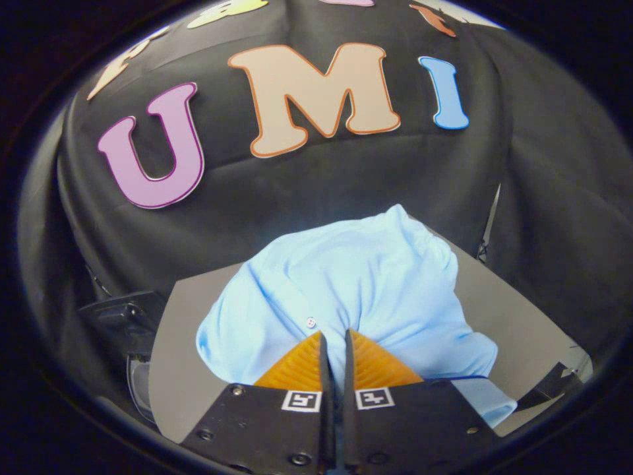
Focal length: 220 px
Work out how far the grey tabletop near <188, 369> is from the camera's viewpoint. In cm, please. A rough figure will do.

That's 15 centimetres.

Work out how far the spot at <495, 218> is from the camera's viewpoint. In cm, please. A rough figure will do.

That's 75 centimetres.

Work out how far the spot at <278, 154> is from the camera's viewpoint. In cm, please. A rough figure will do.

That's 41 centimetres.

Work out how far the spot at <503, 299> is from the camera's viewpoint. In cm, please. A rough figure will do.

That's 13 centimetres.

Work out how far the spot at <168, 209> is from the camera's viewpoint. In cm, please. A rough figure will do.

That's 43 centimetres.

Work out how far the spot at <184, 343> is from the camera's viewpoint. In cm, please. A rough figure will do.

That's 17 centimetres.

